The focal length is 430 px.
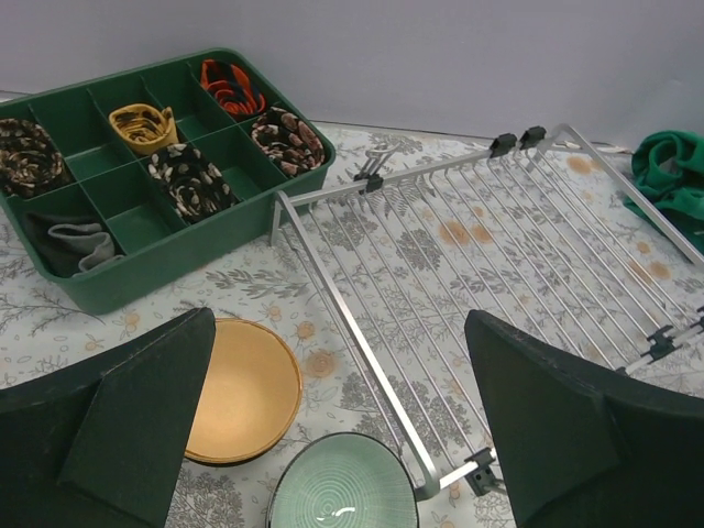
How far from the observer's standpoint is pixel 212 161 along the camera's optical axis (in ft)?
1.67

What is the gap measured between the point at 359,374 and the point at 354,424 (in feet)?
0.16

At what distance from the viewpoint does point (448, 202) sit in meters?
0.58

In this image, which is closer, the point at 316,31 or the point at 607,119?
the point at 316,31

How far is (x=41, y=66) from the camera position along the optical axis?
1.781ft

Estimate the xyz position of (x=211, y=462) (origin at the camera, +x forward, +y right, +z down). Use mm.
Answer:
(299, -92, 136)

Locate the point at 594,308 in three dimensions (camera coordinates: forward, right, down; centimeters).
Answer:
(53.2, 31.2, 5.0)

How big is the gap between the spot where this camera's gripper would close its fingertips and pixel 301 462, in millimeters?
189

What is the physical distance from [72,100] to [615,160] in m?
0.79

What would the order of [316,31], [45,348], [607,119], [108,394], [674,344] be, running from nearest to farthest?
1. [108,394]
2. [45,348]
3. [674,344]
4. [316,31]
5. [607,119]

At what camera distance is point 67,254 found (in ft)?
1.24

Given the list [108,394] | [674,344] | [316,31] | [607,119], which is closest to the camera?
[108,394]

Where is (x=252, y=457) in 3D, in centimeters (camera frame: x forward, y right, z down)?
(30.2, -6.4, 13.3)

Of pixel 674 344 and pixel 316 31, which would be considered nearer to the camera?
pixel 674 344

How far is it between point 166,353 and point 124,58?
1.865ft

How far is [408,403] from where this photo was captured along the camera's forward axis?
42.5cm

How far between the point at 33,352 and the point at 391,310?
1.135 ft

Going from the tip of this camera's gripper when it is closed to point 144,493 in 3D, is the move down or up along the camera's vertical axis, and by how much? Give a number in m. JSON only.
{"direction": "down", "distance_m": 0.034}

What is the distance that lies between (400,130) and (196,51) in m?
0.30

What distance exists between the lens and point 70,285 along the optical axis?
349 millimetres

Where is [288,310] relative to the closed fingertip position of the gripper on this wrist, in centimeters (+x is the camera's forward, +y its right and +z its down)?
(30.6, -5.6, 2.7)

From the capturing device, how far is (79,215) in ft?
1.37

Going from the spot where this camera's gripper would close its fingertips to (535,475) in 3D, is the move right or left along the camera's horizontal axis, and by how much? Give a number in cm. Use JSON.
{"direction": "right", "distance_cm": 4.5}

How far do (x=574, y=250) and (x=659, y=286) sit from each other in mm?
121

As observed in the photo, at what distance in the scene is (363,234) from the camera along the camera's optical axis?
52.8cm

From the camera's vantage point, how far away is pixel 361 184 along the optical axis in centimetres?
47.9

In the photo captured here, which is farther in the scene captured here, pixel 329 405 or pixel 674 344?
pixel 674 344
